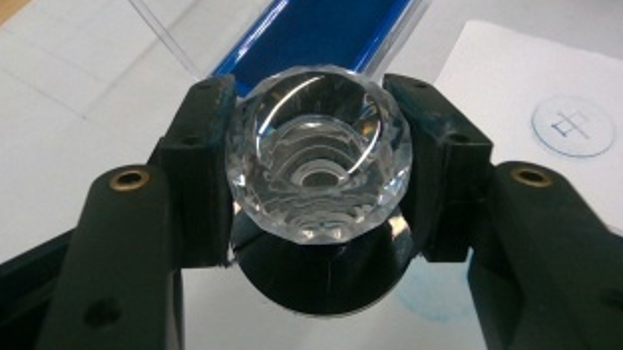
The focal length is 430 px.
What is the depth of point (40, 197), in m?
0.263
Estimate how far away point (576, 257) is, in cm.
6.1
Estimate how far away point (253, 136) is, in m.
0.100
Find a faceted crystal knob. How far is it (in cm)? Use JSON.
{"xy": [319, 148], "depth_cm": 10.0}
